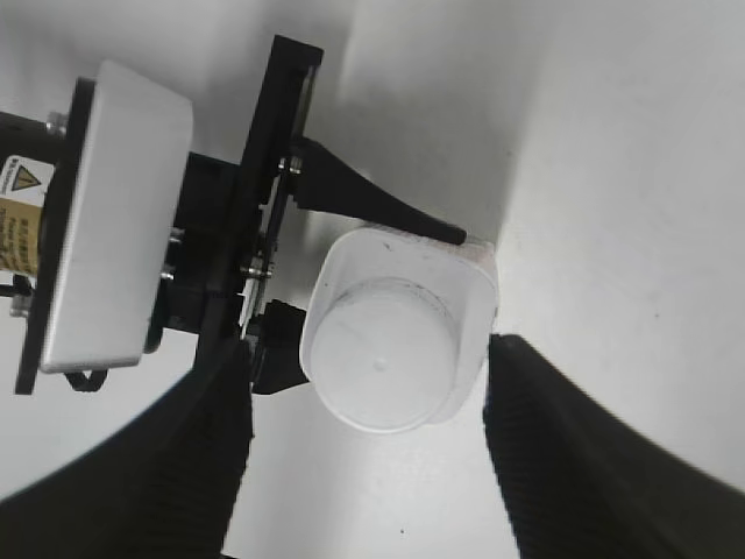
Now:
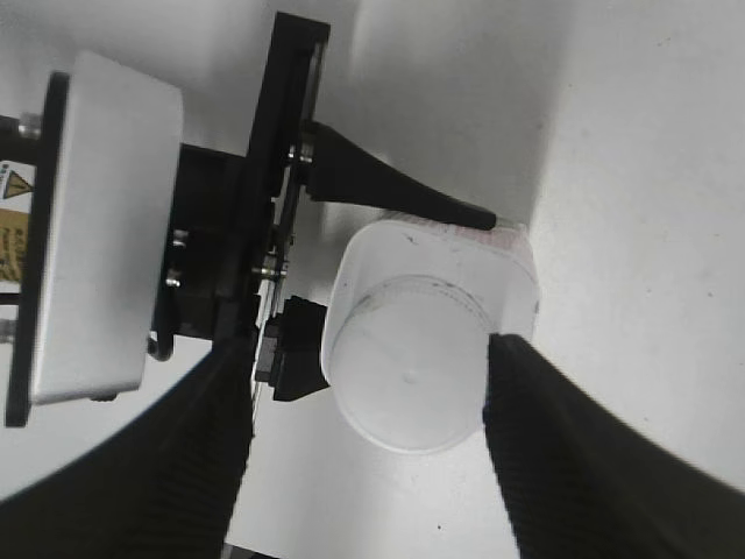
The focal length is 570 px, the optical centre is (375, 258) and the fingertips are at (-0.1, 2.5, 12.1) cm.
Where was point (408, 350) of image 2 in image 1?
[381, 339]
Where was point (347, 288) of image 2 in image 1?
[327, 287]
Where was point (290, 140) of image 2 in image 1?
[281, 152]
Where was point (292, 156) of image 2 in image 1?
[282, 167]
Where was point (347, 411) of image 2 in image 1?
[322, 393]
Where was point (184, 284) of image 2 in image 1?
[177, 278]
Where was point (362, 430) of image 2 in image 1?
[336, 411]
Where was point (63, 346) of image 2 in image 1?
[73, 322]
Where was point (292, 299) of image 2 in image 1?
[273, 302]
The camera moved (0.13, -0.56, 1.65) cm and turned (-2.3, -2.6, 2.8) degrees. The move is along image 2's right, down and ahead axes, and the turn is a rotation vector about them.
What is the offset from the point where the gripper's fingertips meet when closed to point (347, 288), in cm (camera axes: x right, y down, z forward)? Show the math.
In image 1: (327, 287)
Lens distortion: small
Without the rotation = (327, 287) rotated by (2.3, 2.6, -2.8) degrees = (354, 266)
Parallax in y = 266 - 288 = -22 px
Pixels from centre = 266 - 258 = 8 px
Depth = (focal length · move down - pixels from centre · move ahead) / parallax = (570 · (-0.56) - 8 · 1.65) / (-22) = (-319.2 - 13.2) / (-22) = -332.4 / (-22) = 15.1 cm
Right of the camera = (x - centre x) · depth / focal length = (347 - 375) · 15.1 / 570 = -0.7 cm
Down from the camera = (y - centre y) · depth / focal length = (288 - 258) · 15.1 / 570 = 0.8 cm
From the fingertips = (right, down, depth) - fingertips = (-0.7, 0.8, 15.1) - (-0.1, 2.5, 12.1) = (-0.6, -1.7, 3.0) cm
Between the fingers? no
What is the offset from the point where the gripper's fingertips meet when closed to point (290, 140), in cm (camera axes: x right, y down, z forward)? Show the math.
In image 1: (281, 152)
Lens distortion: small
Without the rotation = (281, 152) rotated by (2.3, 2.6, -2.8) degrees = (301, 133)
Parallax in x = 301 - 290 = 11 px
Pixels from centre = 301 - 375 = -74 px
Depth = (focal length · move right - pixels from centre · move ahead) / parallax = (570 · 0.13 - (-74) · 1.65) / 11 = (74.1 - (-122.1)) / 11 = 196.2 / 11 = 17.8 cm
Right of the camera = (x - centre x) · depth / focal length = (290 - 375) · 17.8 / 570 = -2.7 cm
Down from the camera = (y - centre y) · depth / focal length = (140 - 258) · 17.8 / 570 = -3.7 cm
From the fingertips = (right, down, depth) - fingertips = (-2.7, -3.7, 17.8) - (-0.1, 2.5, 12.1) = (-2.6, -6.2, 5.7) cm
Between the fingers? no
